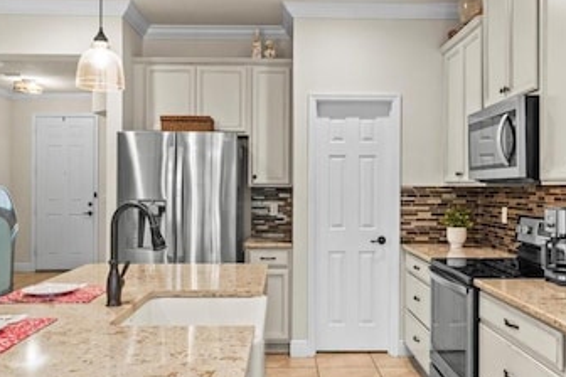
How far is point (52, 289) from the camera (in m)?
2.234
